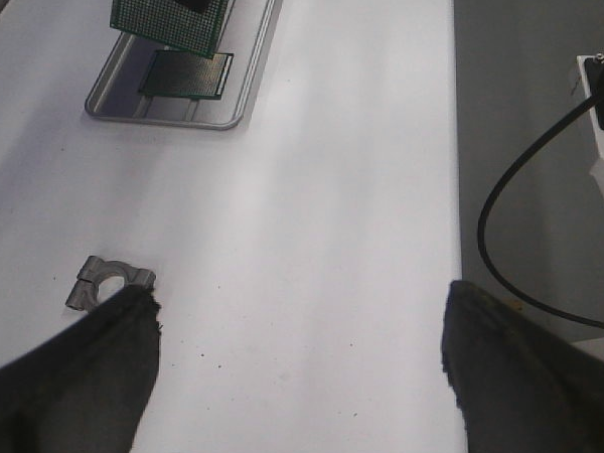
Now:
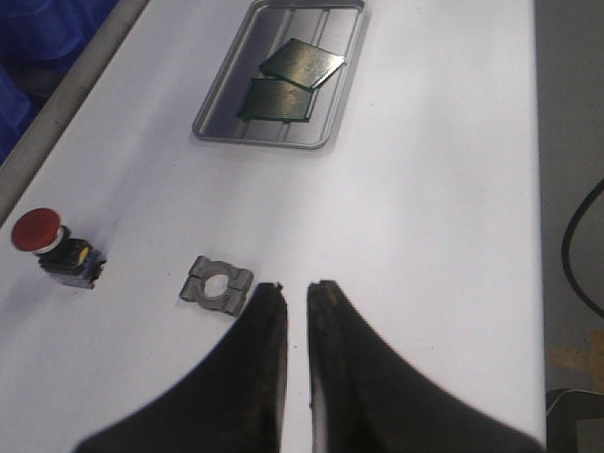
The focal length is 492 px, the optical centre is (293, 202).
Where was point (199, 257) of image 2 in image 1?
[90, 257]
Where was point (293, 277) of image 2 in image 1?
[201, 275]
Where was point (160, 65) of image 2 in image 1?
[47, 34]
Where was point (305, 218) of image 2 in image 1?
[215, 208]
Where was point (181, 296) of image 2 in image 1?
[68, 304]
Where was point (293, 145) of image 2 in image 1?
[202, 125]
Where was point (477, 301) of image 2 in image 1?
[400, 293]
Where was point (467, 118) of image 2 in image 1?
[388, 96]
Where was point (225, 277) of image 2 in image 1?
[122, 279]
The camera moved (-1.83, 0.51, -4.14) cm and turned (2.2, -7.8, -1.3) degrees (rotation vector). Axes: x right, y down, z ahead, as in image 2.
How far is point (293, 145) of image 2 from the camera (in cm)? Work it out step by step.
Same point in image 1: (202, 125)
Lens distortion: small
Without the rotation = (202, 125) rotated by (-2.2, 7.8, 1.3) degrees = (272, 144)
Shift in x = 272 − 293 = -21 px
Pixels from centre = 272 − 293 = -21 px
Depth = (focal length × move right − pixels from centre × move ahead) / shift = (492 × (-1.83) − (-21) × (-4.14)) / (-21) = (-900.36 − 86.94) / (-21) = -987.3 / (-21) = 47.0 cm
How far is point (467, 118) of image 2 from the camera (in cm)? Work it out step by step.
Same point in image 1: (388, 96)
Lens distortion: small
Without the rotation = (388, 96) rotated by (-2.2, 7.8, 1.3) degrees = (461, 115)
Shift in x = 461 − 467 = -6 px, too small to triangulate
Depth by eye ≈ 46.4 cm
